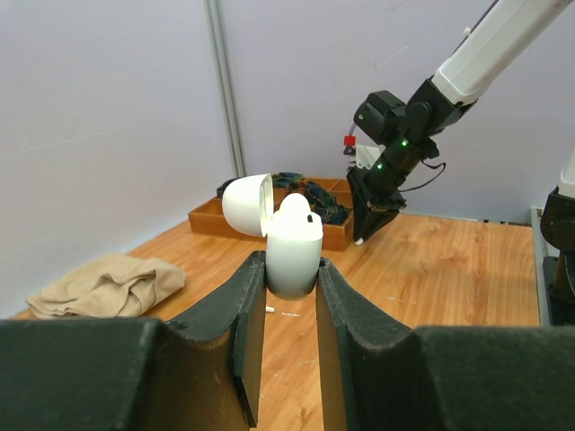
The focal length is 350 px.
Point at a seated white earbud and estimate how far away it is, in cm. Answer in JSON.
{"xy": [294, 229], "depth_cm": 12.1}
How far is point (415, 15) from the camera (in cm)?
68.4
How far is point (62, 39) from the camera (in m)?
0.597
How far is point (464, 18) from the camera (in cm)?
64.8
